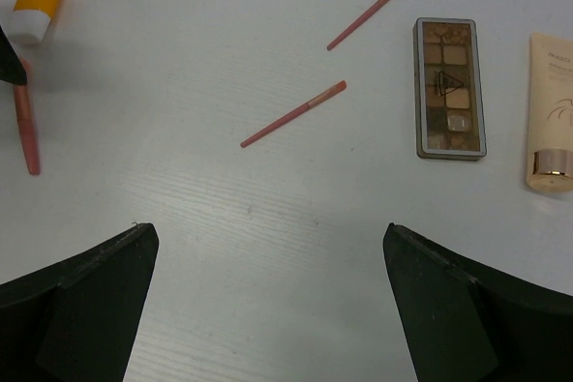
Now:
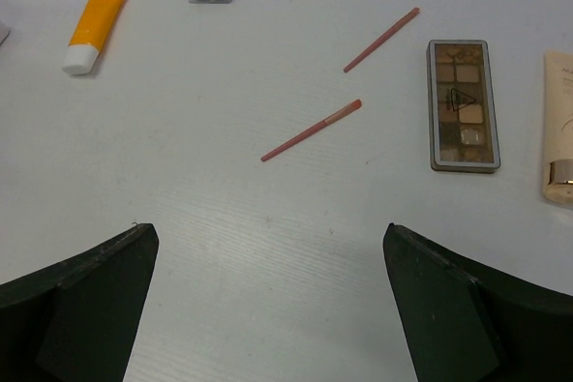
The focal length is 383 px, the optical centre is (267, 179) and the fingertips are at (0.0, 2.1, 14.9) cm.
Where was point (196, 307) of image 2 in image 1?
[175, 305]
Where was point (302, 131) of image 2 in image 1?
[284, 114]
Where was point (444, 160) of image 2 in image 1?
[431, 147]
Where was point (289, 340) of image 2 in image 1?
[276, 337]
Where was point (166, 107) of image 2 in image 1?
[133, 85]
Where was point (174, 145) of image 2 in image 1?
[144, 128]
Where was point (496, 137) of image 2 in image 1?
[482, 124]
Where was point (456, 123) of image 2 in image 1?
[443, 108]
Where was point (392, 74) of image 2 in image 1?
[378, 54]
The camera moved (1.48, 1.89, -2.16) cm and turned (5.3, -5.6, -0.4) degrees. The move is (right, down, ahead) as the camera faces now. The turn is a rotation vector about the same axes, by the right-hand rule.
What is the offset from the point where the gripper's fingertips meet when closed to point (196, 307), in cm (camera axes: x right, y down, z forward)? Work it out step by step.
Match in image 1: (175, 305)
Lens distortion: small
Without the rotation = (175, 305) rotated by (-5.3, 5.6, 0.4) degrees = (210, 342)
Shift in y = 342 - 307 = 35 px
Pixels from centre = 342 - 179 = 163 px
Depth = (focal length * move down - pixels from centre * move ahead) / shift = (383 * 1.89 - 163 * (-2.16)) / 35 = (723.87 - (-352.08)) / 35 = 1075.95 / 35 = 30.7 cm
Right of the camera = (x - centre x) * depth / focal length = (196 - 267) * 30.7 / 383 = -5.7 cm
Down from the camera = (y - centre y) * depth / focal length = (307 - 179) * 30.7 / 383 = 10.3 cm
From the fingertips = (right, down, depth) - fingertips = (-5.7, 10.3, 30.7) - (0.0, 2.1, 14.9) = (-5.7, 8.2, 15.8) cm
Between the fingers? no
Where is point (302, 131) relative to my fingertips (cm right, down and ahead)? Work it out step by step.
Match in image 1: (284, 114)
Lens distortion: small
Without the rotation = (284, 114) rotated by (-5.3, 5.6, 0.4) degrees = (322, 150)
Shift in x = 322 - 302 = 20 px
Pixels from centre = 322 - 267 = 55 px
Depth = (focal length * move right - pixels from centre * move ahead) / shift = (383 * 1.48 - 55 * (-2.16)) / 20 = (566.84 - (-118.8)) / 20 = 685.64 / 20 = 34.3 cm
Right of the camera = (x - centre x) * depth / focal length = (302 - 267) * 34.3 / 383 = 3.1 cm
Down from the camera = (y - centre y) * depth / focal length = (131 - 179) * 34.3 / 383 = -4.3 cm
From the fingertips = (right, down, depth) - fingertips = (3.1, -4.3, 34.3) - (0.0, 2.1, 14.9) = (3.1, -6.4, 19.4) cm
Between the fingers? no
